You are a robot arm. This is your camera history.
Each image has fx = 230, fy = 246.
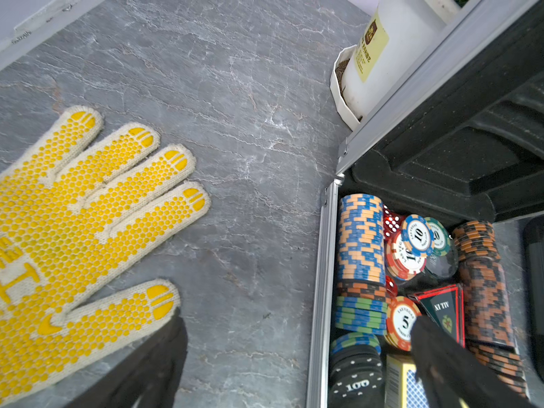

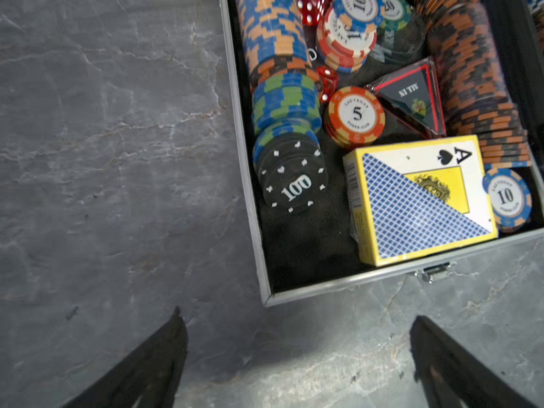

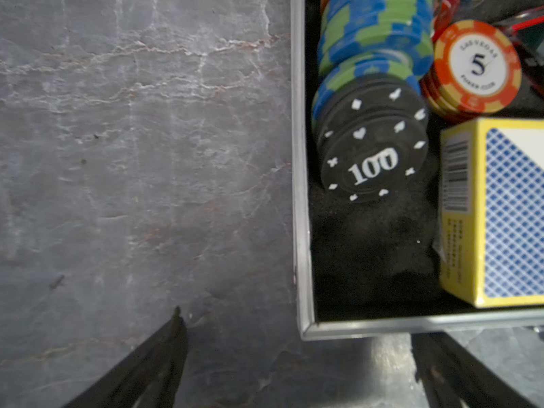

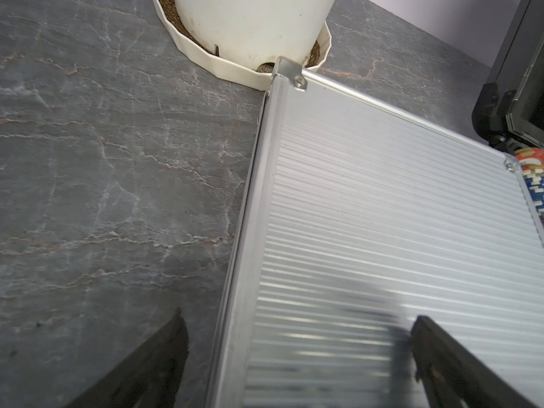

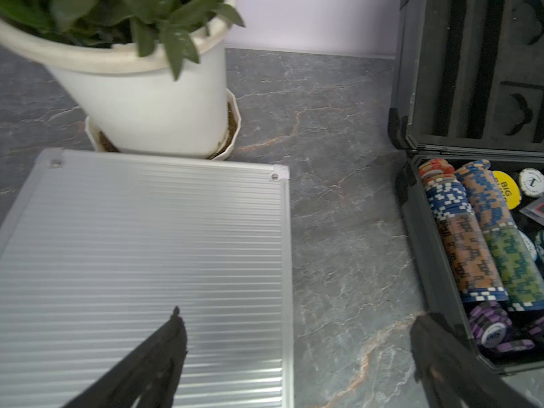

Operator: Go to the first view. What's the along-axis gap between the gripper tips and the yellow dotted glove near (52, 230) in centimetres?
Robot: ~6.9 centimeters
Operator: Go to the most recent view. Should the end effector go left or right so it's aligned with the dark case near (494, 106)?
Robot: Right
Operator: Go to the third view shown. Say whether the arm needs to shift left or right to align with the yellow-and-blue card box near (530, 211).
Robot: Right
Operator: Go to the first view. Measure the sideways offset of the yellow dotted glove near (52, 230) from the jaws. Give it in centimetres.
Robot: Left: 16.4 centimeters
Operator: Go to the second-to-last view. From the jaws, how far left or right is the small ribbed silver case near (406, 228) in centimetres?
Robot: Right: 5.9 centimeters
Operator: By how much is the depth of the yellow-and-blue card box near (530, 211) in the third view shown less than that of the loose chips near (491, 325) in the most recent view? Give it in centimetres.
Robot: 12.4 centimeters
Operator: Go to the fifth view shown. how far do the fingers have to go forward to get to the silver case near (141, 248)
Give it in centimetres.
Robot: ~7.4 centimeters
